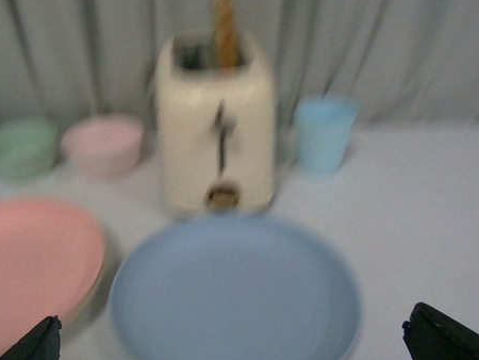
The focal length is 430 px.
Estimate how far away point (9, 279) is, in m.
0.450
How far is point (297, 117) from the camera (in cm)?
55.1
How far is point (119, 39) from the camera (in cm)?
57.7
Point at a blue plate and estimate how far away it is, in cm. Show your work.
Pixel: (236, 306)
Edges: (117, 330), (354, 287)
Apparent span = sqrt((354 - 117)^2 + (330 - 287)^2) = 241 px
Physical span ≈ 21.6 cm
Depth = focal length * physical span / apparent span = 430 * 21.6 / 241 = 38.5 cm
